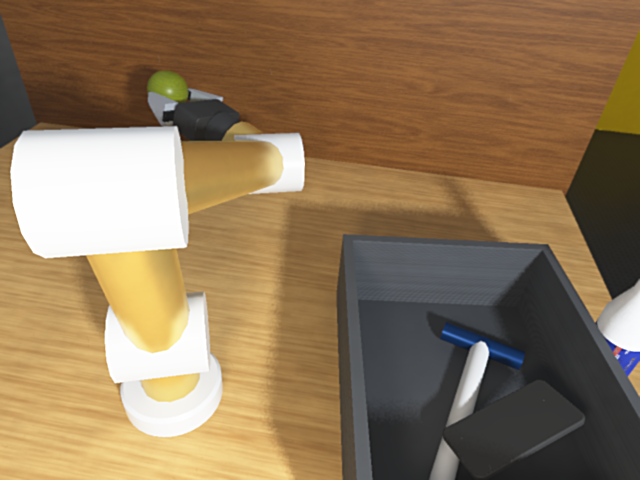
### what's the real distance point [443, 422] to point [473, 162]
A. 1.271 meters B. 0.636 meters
B

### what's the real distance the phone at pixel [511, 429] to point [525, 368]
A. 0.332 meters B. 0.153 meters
B

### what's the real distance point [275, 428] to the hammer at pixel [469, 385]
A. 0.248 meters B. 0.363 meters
A

